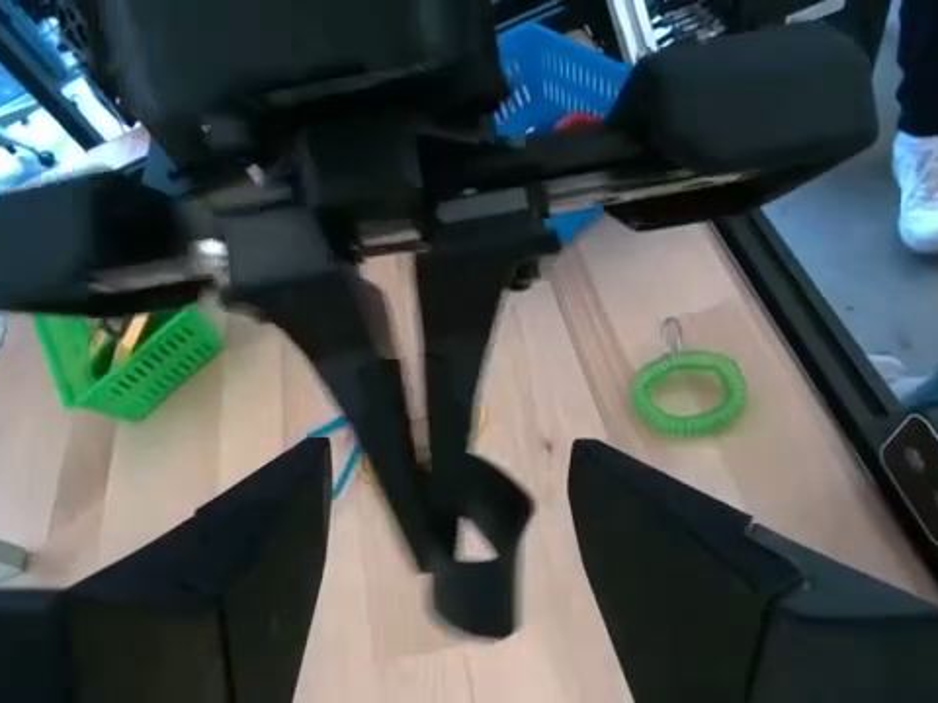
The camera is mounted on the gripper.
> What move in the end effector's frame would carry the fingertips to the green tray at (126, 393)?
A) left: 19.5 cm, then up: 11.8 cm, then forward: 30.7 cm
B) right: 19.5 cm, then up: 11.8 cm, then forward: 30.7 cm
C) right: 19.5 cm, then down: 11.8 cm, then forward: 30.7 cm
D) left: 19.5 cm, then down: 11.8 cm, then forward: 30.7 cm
D)
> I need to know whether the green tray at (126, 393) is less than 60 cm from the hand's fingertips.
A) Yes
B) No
A)
